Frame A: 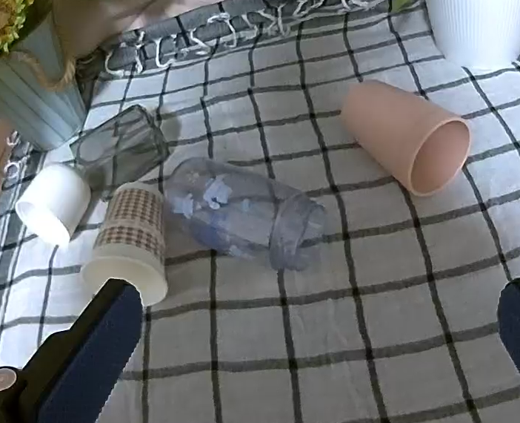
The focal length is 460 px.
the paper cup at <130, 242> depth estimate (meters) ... 0.36
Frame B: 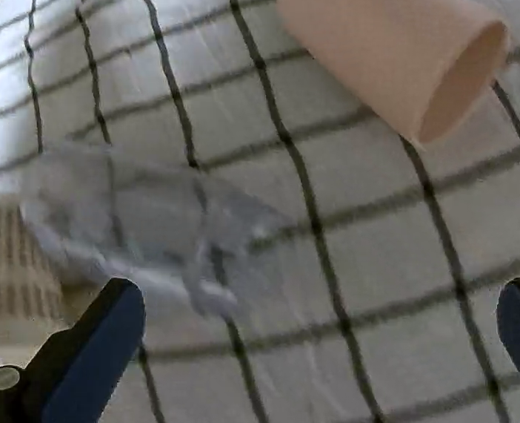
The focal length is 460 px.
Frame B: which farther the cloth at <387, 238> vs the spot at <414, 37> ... cloth at <387, 238>
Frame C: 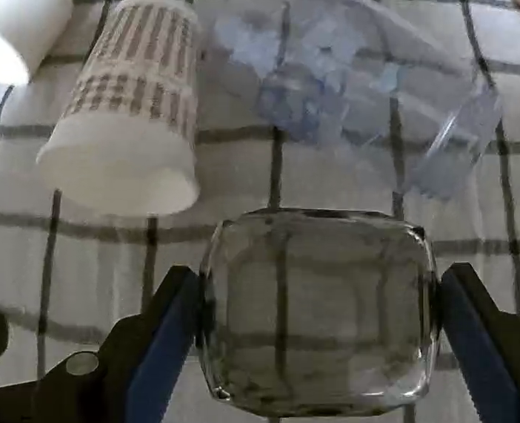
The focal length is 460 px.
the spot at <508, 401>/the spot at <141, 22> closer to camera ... spot at <508, 401>
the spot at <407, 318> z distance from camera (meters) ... 0.10
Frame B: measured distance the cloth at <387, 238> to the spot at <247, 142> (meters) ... 0.10
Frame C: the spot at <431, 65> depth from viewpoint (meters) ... 0.16
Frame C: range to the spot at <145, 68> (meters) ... 0.18
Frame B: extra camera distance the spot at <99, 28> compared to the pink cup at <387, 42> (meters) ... 0.14
